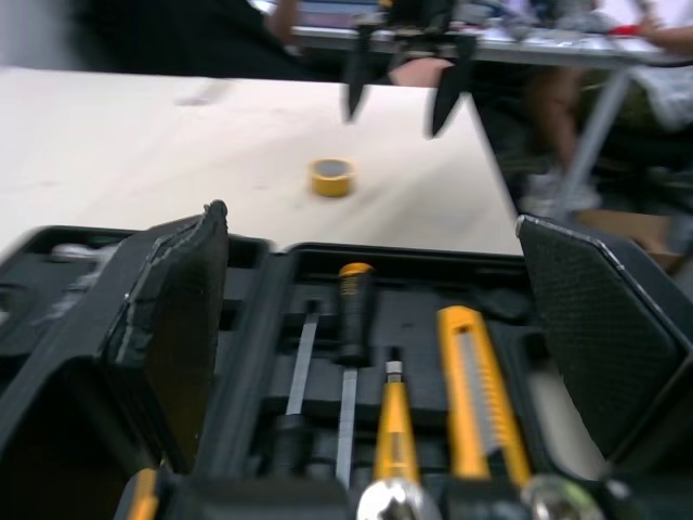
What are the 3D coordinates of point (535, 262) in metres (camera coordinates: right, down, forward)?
(0.042, 0.001, 0.093)

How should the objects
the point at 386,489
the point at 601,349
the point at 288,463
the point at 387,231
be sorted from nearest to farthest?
the point at 386,489 → the point at 601,349 → the point at 288,463 → the point at 387,231

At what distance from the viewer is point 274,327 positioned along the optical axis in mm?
248

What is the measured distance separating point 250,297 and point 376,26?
0.230 meters

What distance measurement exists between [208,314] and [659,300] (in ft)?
0.242

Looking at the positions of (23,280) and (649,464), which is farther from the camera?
(23,280)

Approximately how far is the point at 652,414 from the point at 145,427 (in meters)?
0.074

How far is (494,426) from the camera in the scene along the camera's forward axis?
208mm

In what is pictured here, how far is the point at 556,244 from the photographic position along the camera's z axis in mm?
83

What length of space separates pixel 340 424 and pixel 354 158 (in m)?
0.322

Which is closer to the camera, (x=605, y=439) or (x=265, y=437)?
(x=605, y=439)

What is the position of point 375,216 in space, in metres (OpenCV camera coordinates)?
(0.028, -0.039, 0.389)

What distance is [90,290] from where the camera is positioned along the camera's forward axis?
0.200 ft

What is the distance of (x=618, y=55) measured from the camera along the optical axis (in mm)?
1047

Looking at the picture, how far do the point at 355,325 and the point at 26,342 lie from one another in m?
0.186

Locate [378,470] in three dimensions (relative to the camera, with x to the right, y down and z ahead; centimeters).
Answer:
(1.6, 10.0, 19.7)

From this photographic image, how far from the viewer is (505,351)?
0.803 ft

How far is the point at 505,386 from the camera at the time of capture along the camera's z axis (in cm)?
23.0

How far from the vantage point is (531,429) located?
0.203 m

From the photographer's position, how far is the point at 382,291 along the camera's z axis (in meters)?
0.281

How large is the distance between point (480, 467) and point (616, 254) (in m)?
0.157

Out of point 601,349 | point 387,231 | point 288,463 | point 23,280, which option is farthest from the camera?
point 387,231

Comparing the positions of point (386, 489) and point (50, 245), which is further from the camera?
point (50, 245)
